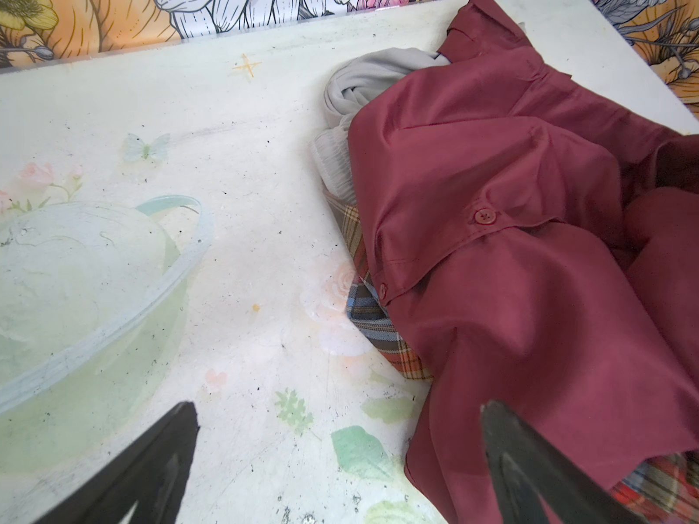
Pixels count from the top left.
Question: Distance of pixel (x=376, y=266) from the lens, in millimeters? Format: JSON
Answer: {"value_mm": 232}

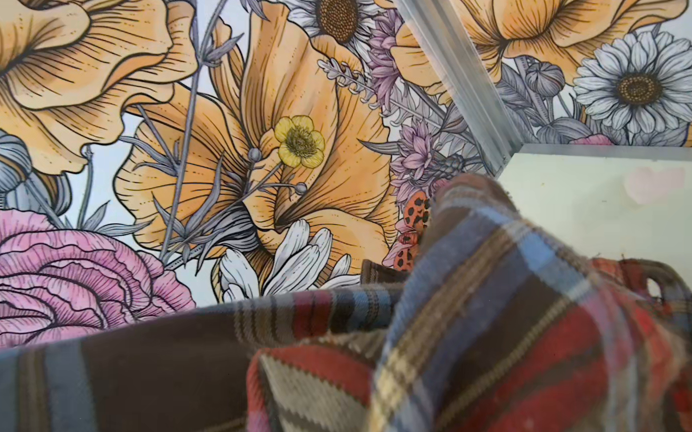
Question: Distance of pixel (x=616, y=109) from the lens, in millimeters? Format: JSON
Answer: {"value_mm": 380}

